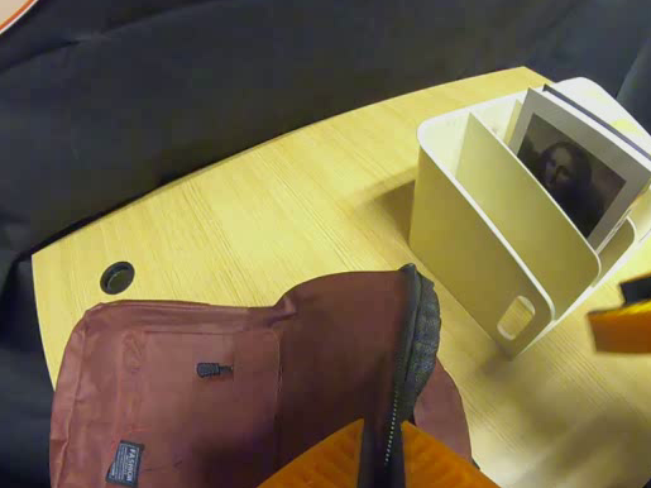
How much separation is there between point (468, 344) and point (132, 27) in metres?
0.568

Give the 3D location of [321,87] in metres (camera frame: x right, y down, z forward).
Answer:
(-0.012, -0.286, 0.610)

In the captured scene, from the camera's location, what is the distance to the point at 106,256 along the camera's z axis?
1.793ft

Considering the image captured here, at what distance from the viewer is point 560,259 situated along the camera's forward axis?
0.388m

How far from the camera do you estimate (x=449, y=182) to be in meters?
0.377

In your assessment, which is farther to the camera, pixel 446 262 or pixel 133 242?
pixel 133 242

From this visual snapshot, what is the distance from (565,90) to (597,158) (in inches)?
9.51

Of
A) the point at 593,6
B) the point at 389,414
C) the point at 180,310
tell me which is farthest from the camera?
the point at 593,6

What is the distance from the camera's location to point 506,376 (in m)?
0.408

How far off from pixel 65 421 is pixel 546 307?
0.477 m

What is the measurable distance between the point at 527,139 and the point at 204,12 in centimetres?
41.2

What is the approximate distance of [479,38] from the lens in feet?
2.204

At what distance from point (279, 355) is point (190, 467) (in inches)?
5.96

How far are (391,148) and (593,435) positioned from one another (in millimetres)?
574

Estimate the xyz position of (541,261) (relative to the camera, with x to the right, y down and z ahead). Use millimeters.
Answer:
(247, 19, 417)

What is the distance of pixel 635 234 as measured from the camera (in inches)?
14.52

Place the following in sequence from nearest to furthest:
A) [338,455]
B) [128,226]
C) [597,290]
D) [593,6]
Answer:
1. [338,455]
2. [597,290]
3. [128,226]
4. [593,6]

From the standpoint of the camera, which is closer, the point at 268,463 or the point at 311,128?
the point at 268,463

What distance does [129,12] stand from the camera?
1.085 feet

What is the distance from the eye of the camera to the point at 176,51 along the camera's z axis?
0.411 meters

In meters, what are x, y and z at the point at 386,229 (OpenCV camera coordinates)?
(0.083, -0.023, 0.553)

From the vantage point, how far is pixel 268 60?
0.498 metres

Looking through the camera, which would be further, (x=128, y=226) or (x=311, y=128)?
(x=311, y=128)
